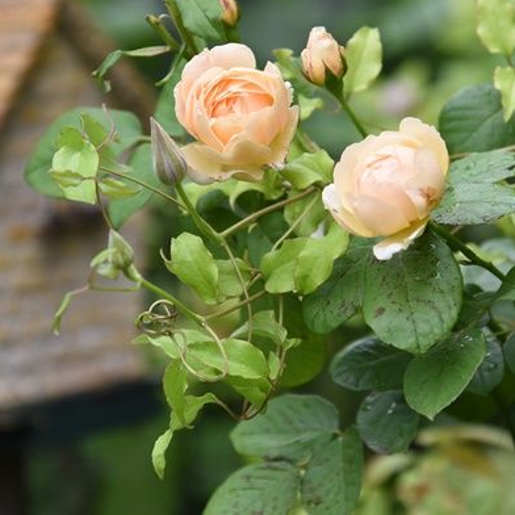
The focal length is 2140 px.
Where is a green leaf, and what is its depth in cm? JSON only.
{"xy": [414, 294], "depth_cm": 98.5}
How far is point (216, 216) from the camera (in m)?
1.10
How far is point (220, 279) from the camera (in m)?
1.04
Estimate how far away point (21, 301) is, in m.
1.66
